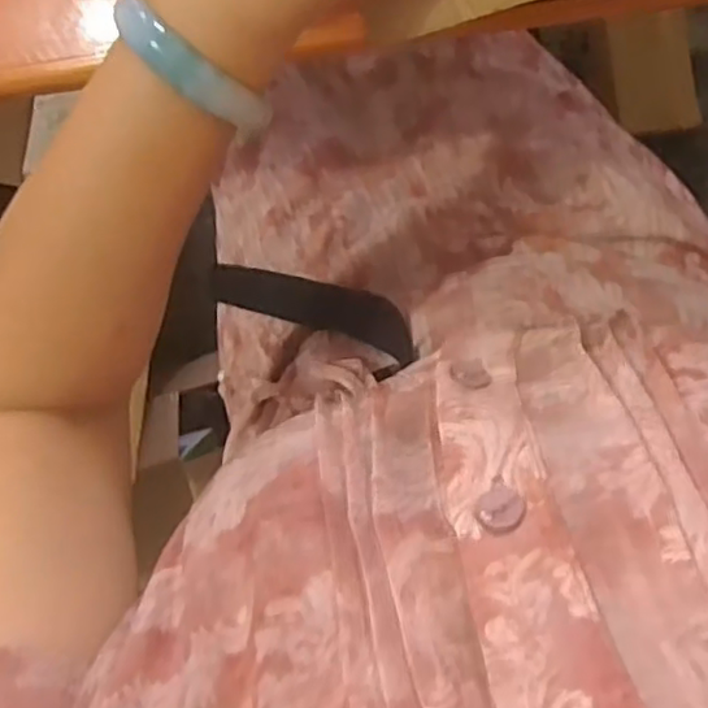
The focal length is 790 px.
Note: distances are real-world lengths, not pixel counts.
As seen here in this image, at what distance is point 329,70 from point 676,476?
0.466 m

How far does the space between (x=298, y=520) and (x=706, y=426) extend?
12.0 centimetres

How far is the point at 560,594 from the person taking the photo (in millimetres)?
202

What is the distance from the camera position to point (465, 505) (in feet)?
0.741

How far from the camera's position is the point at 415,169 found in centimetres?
56.6

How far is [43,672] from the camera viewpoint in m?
0.239

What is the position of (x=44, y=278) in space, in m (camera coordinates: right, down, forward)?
(-0.112, -0.029, 0.280)

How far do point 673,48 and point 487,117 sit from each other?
51.2 cm

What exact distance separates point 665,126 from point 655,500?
2.726ft

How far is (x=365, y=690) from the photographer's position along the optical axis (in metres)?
0.199

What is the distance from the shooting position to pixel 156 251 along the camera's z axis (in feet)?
0.967

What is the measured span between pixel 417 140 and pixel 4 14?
0.285 meters

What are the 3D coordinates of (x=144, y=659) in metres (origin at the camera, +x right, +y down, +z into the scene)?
(-0.058, 0.081, 0.232)

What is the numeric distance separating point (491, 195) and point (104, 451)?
0.325 m

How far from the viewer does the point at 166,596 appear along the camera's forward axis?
25.2 centimetres

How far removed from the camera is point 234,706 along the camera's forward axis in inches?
8.18

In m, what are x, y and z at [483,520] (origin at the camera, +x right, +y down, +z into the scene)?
(0.034, 0.042, 0.222)

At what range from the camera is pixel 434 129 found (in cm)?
54.7
